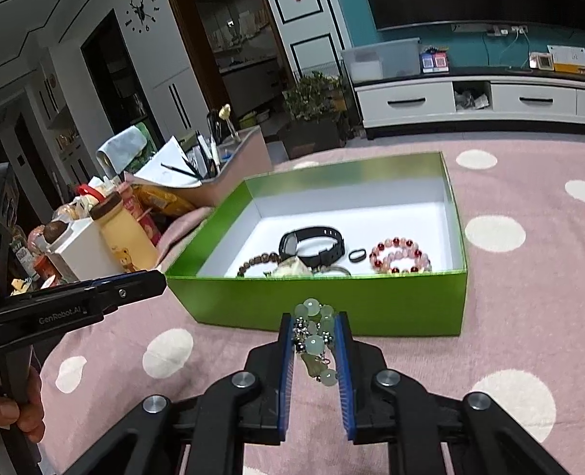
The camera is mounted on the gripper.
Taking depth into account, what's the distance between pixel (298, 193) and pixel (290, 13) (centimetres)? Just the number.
202.3

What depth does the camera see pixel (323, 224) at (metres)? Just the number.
0.396

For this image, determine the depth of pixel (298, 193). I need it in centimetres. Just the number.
41.3

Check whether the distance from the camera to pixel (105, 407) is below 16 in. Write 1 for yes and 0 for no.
1

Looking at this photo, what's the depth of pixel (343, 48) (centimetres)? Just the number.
176.3

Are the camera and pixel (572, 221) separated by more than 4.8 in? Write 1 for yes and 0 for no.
1

